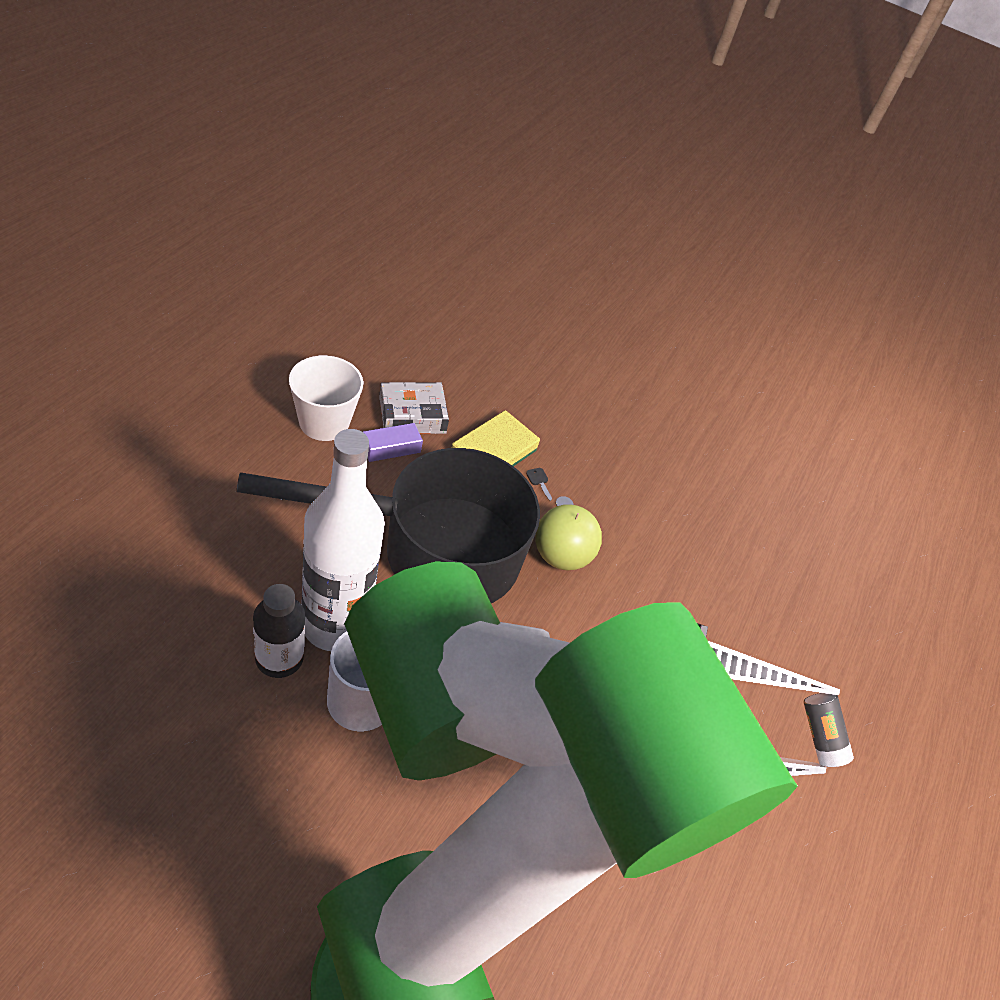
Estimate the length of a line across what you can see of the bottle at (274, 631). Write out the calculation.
Actual size ≈ 4.8 cm
Opposite edges: (254, 631), (304, 631)
Size in the image = 304 − 254 = 50 px
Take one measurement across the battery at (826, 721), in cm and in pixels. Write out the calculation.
Actual size ≈ 5.6 cm
Opposite edges: (819, 693), (837, 766)
Size in the image = √((837 − 819)² + (766 − 693)²) = 75 px
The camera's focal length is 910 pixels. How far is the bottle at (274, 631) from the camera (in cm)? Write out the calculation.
Depth = focal length × actual size / size in the image = 910 × 4.8 / 50 = 87.4 cm
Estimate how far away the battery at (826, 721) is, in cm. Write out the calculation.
Depth = focal length × actual size / size in the image = 910 × 5.6 / 75 = 67.9 cm
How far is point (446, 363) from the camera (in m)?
1.311
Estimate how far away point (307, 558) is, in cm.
88.6
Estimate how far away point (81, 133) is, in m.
1.493
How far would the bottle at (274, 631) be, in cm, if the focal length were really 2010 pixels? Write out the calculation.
Depth = focal length × actual size / size in the image = 2010 × 4.8 / 50 = 193.0 cm
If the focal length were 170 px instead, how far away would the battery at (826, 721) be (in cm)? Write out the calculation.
Depth = focal length × actual size / size in the image = 170 × 5.6 / 75 = 12.7 cm
